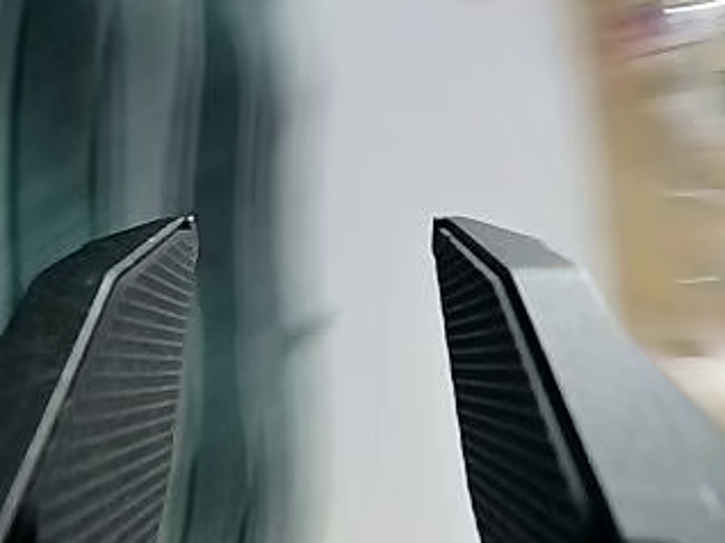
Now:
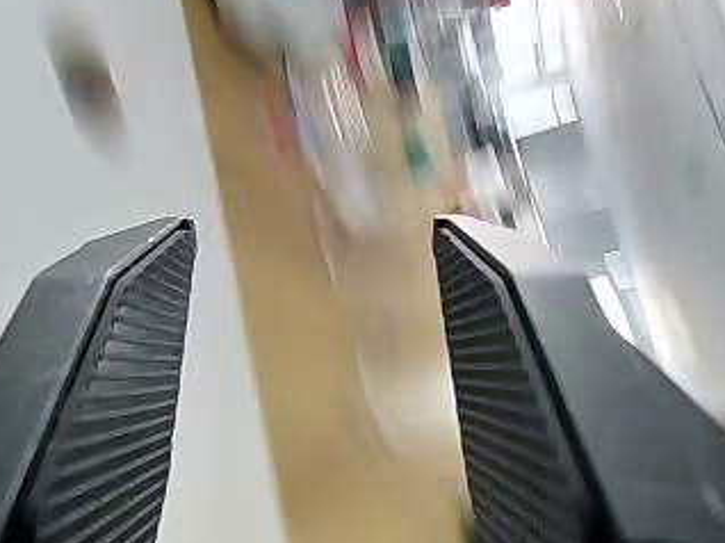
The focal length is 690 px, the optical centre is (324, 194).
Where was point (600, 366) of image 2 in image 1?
on the gripper
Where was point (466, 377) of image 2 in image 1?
on the gripper
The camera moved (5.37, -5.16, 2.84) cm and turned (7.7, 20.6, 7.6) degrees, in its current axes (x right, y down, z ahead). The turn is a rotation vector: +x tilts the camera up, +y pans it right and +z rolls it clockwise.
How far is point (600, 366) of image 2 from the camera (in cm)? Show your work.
In image 1: it moves with the camera, so can't triangulate
Estimated depth ≈ 6.4 cm
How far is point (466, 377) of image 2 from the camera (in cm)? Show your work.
In image 1: it moves with the camera, so can't triangulate
Estimated depth ≈ 8.6 cm
